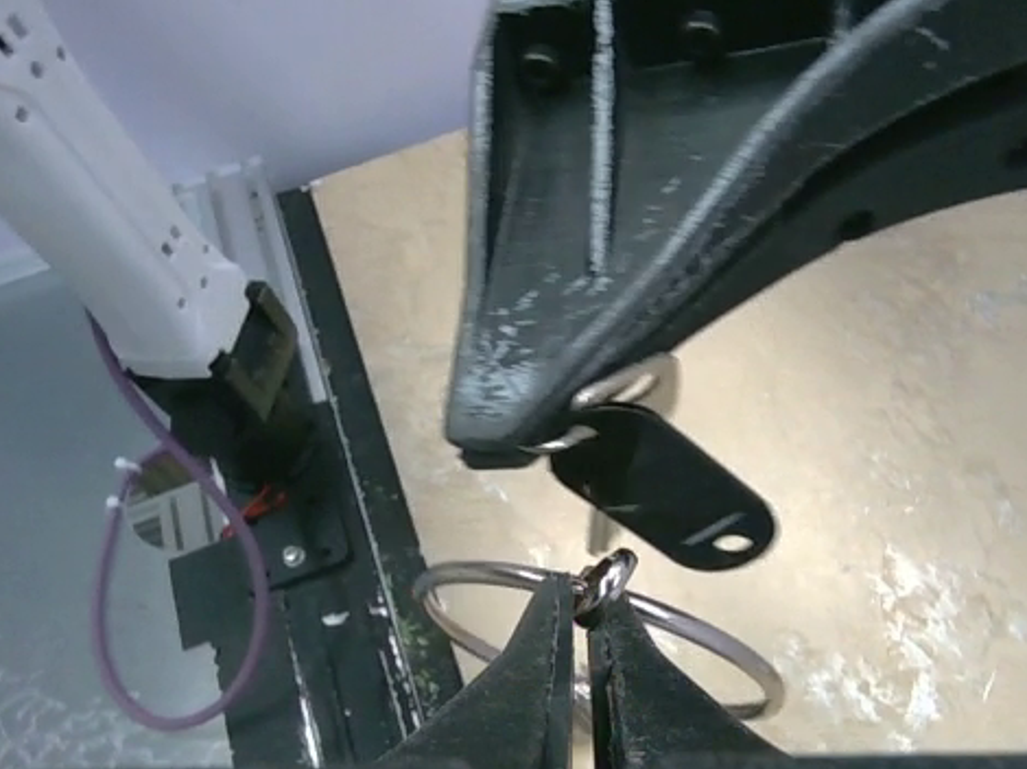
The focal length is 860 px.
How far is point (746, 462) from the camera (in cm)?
56.0
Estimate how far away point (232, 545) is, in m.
0.562
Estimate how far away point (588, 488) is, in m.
0.149
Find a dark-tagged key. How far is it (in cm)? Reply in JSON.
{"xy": [639, 470], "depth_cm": 15.0}
